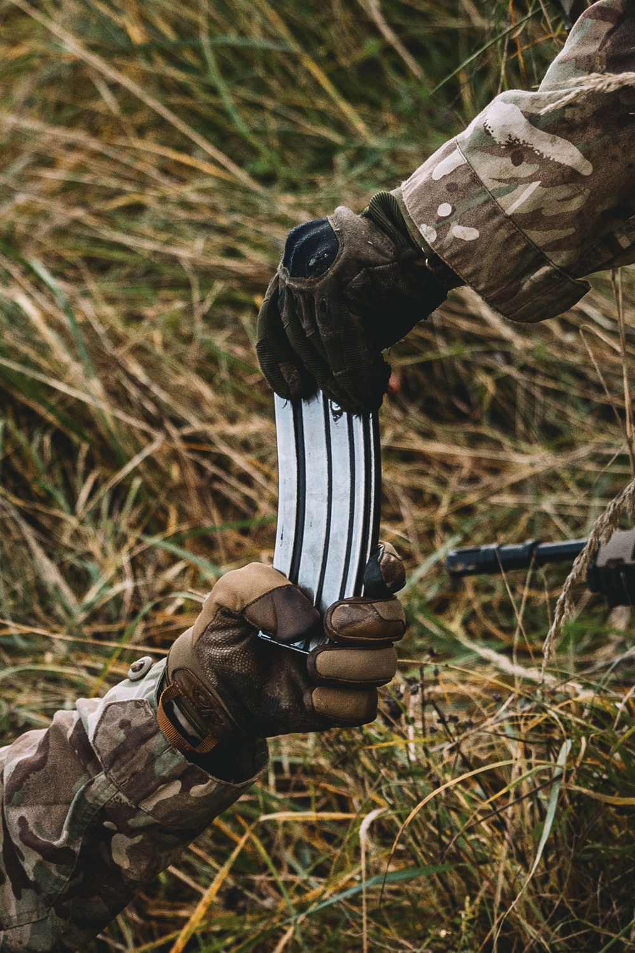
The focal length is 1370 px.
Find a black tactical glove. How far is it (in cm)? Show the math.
Position in the image: (347, 303)
Endpoints: (287, 396), (404, 213)
Size in pixels = √((404 − 287)² + (396 − 213)²) = 217 px
Actual size ≈ 12.9 cm
Distance = focal length × actual size / size in pixels = 1370 × 12.9 / 217 = 81.4 cm
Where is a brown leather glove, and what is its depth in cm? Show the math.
Position in the image: (272, 673)
Endpoints: (159, 703), (402, 617)
Size in pixels = √((402 − 159)² + (703 − 617)²) = 258 px
Actual size ≈ 15.3 cm
Distance = focal length × actual size / size in pixels = 1370 × 15.3 / 258 = 81.2 cm
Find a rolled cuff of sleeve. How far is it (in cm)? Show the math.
Position in the image: (486, 240)
Endpoints: (417, 169), (556, 314)
Size in pixels = √((556 − 417)² + (314 − 169)²) = 201 px
Actual size ≈ 11.4 cm
Distance = focal length × actual size / size in pixels = 1370 × 11.4 / 201 = 77.7 cm
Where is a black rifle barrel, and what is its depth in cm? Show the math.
Position in the image: (509, 556)
Endpoints: (446, 564), (583, 547)
Size in pixels = √((583 − 446)² + (564 − 547)²) = 138 px
Actual size ≈ 9.8 cm
Distance = focal length × actual size / size in pixels = 1370 × 9.8 / 138 = 97.3 cm
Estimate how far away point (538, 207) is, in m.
0.765
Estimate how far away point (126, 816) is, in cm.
82.9
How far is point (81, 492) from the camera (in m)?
1.305
